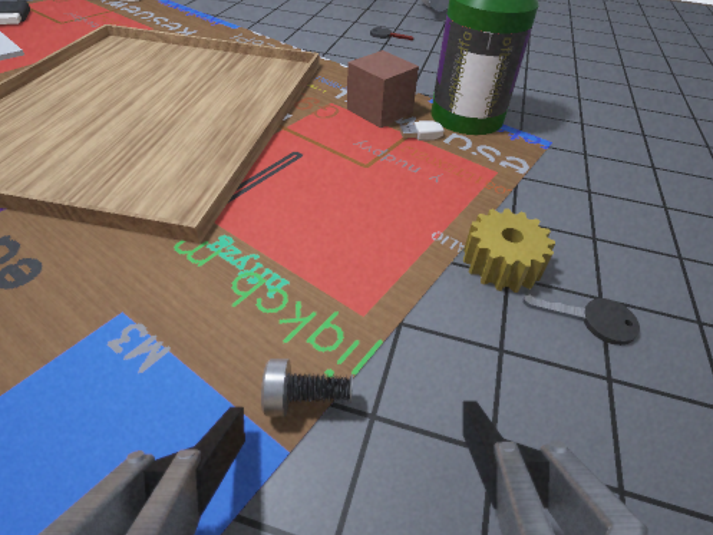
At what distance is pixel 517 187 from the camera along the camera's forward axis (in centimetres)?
30.2

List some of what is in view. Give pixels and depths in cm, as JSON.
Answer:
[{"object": "key", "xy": [596, 317], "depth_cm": 22.2}, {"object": "gear", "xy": [504, 256], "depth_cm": 22.6}, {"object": "bolt", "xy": [299, 387], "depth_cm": 17.8}, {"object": "plug", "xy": [422, 131], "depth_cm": 33.1}, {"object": "tray", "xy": [116, 131], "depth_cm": 32.5}, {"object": "cube", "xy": [380, 88], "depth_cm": 32.6}]

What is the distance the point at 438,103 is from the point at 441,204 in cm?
11.0

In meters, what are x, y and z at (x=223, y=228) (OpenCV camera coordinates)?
(-0.079, -0.023, 0.263)

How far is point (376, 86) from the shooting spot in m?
0.328

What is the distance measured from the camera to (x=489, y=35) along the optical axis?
0.291 metres

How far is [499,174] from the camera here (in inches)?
12.24

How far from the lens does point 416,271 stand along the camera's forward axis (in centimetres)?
24.4

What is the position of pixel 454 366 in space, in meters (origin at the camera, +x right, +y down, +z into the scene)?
(0.046, 0.046, 0.205)

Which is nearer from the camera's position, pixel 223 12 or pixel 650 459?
pixel 650 459

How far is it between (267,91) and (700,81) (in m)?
0.441

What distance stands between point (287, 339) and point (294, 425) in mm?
42

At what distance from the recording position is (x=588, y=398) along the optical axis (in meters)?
0.196

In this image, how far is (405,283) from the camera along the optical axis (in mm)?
238

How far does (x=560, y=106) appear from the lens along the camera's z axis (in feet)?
1.270

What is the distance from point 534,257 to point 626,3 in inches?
24.40
